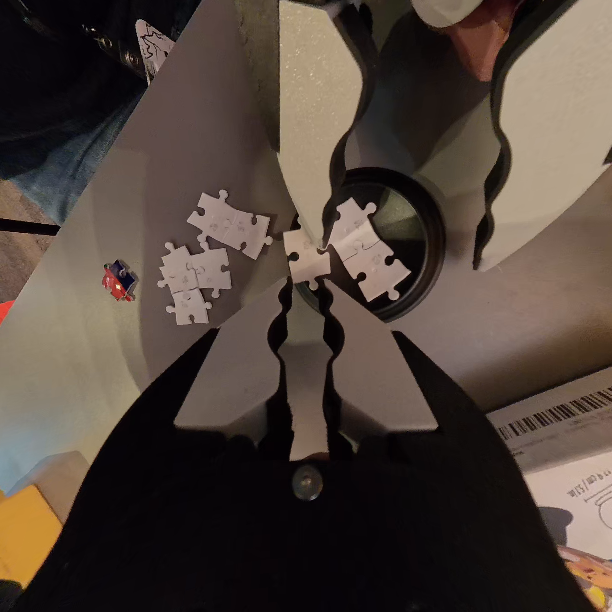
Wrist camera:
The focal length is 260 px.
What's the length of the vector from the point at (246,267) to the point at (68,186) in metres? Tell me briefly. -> About 0.24 meters apart.
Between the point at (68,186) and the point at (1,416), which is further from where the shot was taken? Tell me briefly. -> I think the point at (1,416).
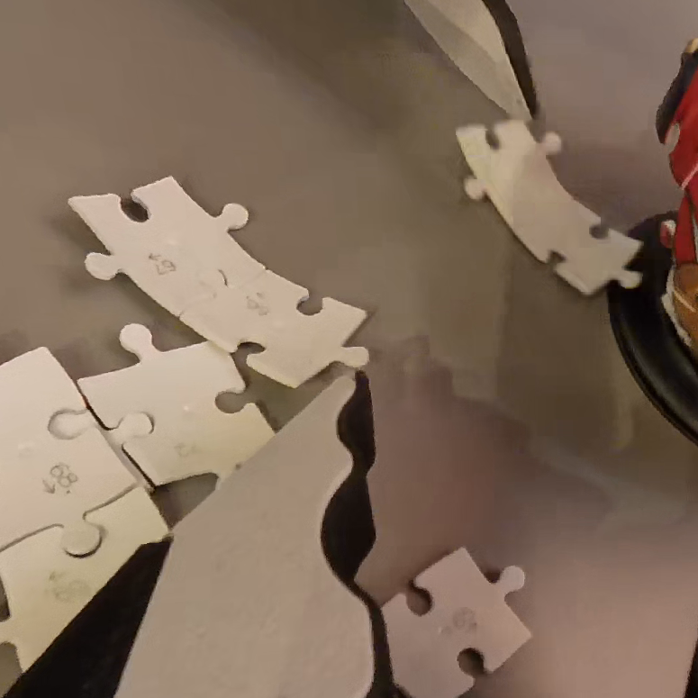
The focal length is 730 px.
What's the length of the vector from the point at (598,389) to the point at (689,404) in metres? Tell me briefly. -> About 0.03 meters apart.
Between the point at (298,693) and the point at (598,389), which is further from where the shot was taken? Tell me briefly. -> I think the point at (598,389).
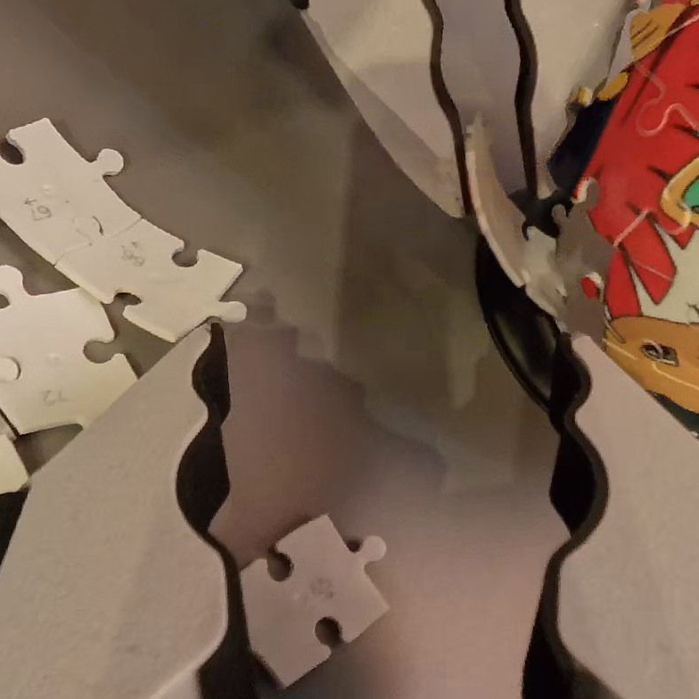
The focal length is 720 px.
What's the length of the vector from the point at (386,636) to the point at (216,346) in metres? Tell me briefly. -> About 0.07 meters apart.
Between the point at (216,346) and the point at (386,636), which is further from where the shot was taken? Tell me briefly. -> I think the point at (386,636).
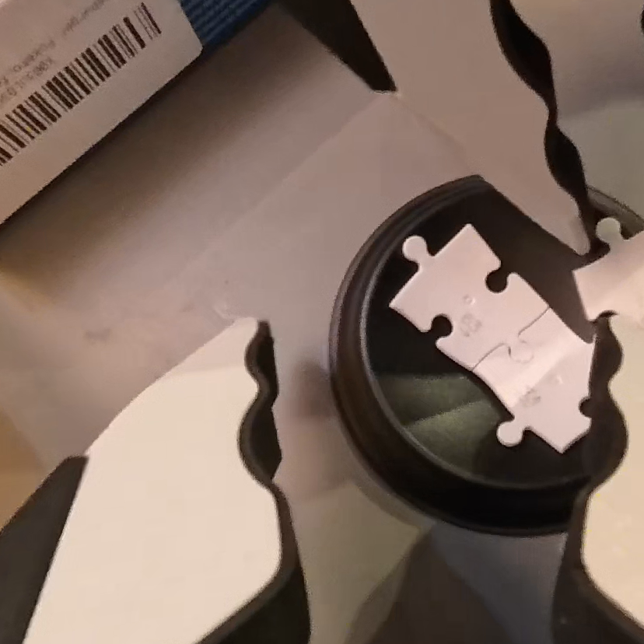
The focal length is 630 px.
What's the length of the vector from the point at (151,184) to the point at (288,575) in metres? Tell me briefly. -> About 0.13 meters apart.
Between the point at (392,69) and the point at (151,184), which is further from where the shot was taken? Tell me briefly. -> I think the point at (151,184).
